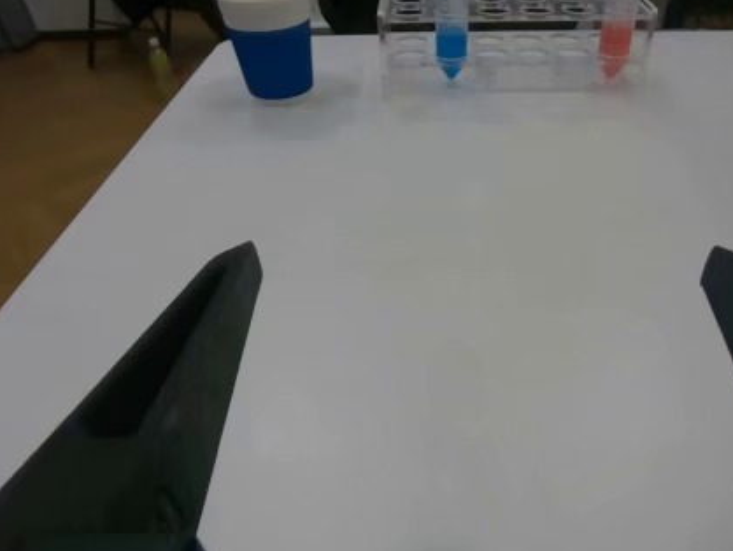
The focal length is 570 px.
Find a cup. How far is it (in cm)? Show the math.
Position in the image: (265, 21)
Edges: (230, 39), (309, 36)
Size in the image = sqrt((309 - 230)^2 + (39 - 36)^2) = 79 px
Real size ≈ 6.4 cm
Distance from the camera = focal length * real size / size in the image = 570 * 6.4 / 79 = 46.2 cm
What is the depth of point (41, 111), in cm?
214.0
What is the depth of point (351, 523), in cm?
22.6
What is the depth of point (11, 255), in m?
1.51
